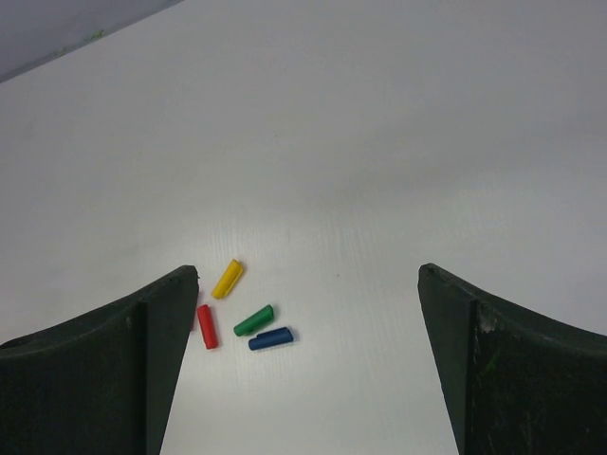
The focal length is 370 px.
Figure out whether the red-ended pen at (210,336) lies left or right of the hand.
Left.
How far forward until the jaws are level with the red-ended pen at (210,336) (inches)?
2.5 in.
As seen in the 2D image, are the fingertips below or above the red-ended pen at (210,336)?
Above.
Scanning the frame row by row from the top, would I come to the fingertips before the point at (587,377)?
Yes.
